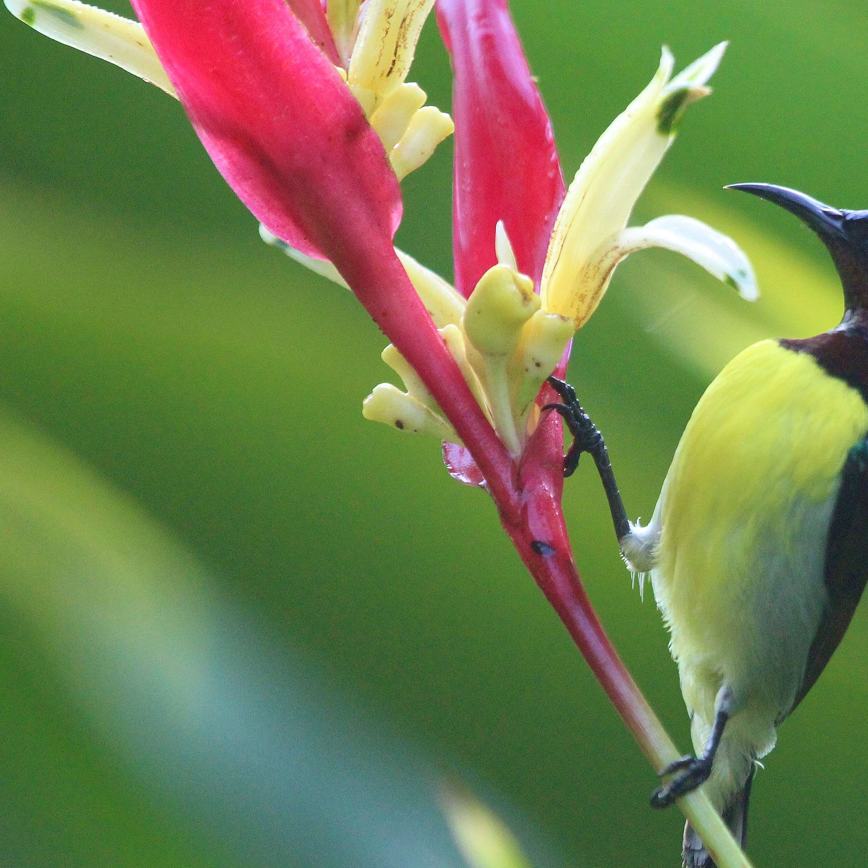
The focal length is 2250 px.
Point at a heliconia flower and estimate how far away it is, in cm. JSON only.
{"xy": [577, 252], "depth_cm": 22.9}
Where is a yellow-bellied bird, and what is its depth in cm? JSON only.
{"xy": [789, 489], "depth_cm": 27.5}
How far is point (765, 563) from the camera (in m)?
0.273
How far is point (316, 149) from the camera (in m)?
0.222
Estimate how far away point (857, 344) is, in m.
0.275
